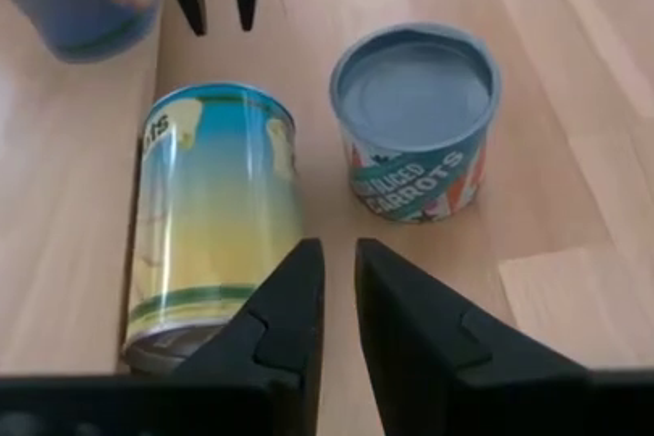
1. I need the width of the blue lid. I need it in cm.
Around 6.4 cm across.
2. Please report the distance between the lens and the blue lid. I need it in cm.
21.1 cm from the camera.
